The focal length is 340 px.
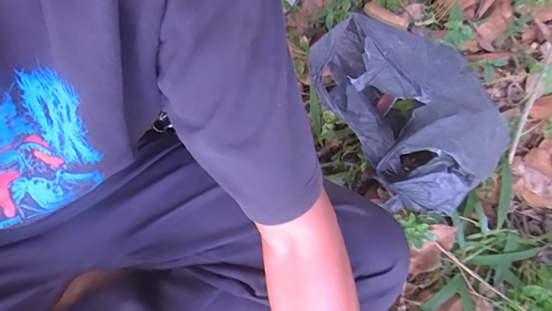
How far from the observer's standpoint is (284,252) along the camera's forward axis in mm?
276

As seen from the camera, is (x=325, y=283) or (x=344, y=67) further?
(x=344, y=67)

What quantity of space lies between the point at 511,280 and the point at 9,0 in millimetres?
630

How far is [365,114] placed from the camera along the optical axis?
0.47 m

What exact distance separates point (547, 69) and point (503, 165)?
20.1 cm

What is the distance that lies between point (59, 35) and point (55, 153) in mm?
118

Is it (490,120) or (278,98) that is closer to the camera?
(278,98)

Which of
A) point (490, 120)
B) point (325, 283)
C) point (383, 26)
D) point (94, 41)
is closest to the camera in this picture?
point (94, 41)

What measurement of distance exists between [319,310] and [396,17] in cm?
57.2

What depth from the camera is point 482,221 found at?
1.638ft

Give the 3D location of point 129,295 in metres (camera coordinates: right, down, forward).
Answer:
(-0.168, 0.161, 0.394)

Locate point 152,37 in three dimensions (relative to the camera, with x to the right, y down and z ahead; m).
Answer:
(-0.068, -0.064, 0.194)

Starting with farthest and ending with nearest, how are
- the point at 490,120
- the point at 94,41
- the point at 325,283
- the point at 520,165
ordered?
the point at 520,165 > the point at 490,120 > the point at 325,283 > the point at 94,41

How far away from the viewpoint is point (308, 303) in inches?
10.30

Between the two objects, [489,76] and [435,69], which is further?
[489,76]

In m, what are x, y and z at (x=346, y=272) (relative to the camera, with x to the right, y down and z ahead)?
(0.058, 0.097, 0.278)

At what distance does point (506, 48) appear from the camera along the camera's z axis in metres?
0.65

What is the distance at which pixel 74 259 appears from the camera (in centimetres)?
38.7

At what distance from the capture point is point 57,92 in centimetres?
23.1

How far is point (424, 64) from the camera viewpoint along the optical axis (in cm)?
44.5

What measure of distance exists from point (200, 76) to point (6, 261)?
0.32 meters

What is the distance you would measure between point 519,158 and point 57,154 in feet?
2.12

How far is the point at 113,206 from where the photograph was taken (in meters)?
0.40
